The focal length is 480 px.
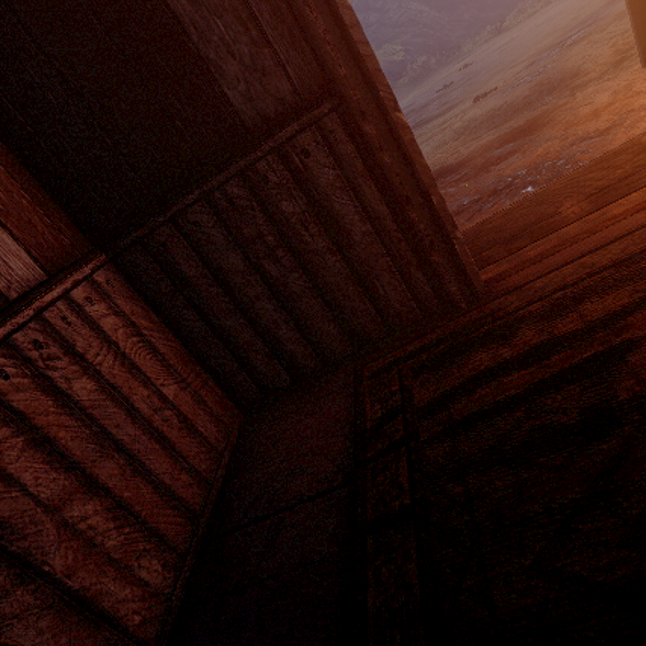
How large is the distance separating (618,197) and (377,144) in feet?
2.95

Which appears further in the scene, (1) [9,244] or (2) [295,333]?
(2) [295,333]

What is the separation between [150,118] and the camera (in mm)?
1623

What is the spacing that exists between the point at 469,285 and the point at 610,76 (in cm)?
679

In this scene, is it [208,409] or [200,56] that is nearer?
[200,56]

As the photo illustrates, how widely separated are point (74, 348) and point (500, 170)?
5823 millimetres

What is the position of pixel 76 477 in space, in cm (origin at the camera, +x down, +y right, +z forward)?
(40, -63, 124)

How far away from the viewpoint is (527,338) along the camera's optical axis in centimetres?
139

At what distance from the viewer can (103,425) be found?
1.40m

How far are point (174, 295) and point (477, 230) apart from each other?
133 centimetres

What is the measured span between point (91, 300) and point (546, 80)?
8.75 meters

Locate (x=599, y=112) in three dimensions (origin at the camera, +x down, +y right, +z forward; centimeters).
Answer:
(-242, 324, 571)

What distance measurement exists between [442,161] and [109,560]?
26.5 feet

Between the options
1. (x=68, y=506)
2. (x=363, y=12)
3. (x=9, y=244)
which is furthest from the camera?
(x=363, y=12)

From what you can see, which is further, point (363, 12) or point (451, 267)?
point (363, 12)

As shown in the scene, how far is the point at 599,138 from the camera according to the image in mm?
5093

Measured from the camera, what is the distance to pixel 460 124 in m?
9.36

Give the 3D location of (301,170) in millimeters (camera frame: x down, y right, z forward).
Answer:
(-485, -65, 1615)

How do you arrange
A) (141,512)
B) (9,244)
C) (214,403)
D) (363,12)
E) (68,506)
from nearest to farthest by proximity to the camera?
(68,506) < (141,512) < (9,244) < (214,403) < (363,12)

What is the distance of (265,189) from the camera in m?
1.65

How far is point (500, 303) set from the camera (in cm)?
163

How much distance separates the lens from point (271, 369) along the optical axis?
196 cm

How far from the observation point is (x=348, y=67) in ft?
4.71
